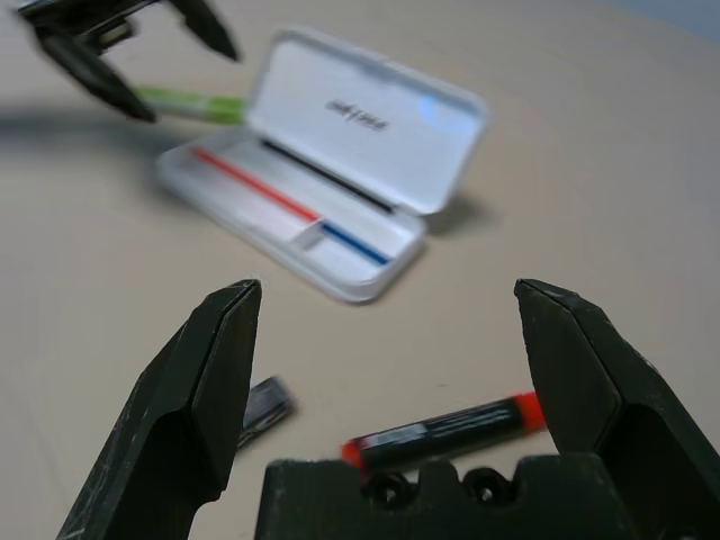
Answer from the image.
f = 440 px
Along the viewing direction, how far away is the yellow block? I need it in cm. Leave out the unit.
Yellow block not visible.
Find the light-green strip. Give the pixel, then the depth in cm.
[189, 107], 39.6 cm
